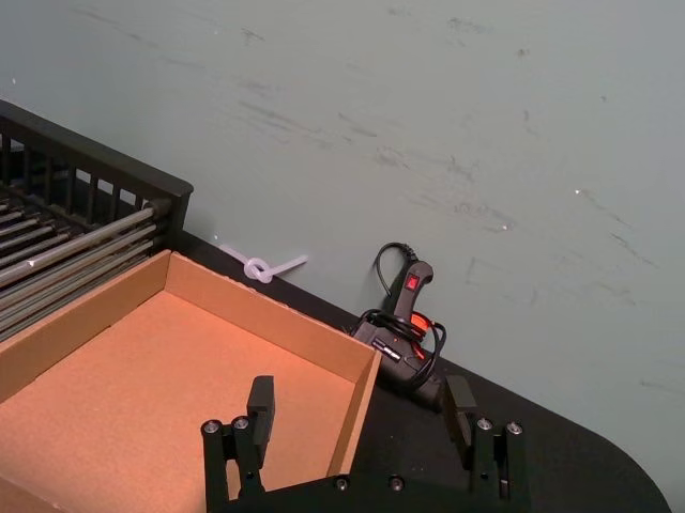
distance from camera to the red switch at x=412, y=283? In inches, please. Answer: 14.7 in
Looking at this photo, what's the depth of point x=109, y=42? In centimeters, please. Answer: 42.8 cm
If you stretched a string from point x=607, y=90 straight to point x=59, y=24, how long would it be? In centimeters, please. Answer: 52.6 cm
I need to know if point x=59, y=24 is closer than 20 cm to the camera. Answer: No
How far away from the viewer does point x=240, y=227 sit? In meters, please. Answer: 0.454 m
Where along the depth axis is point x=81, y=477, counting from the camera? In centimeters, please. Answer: 22.1 cm
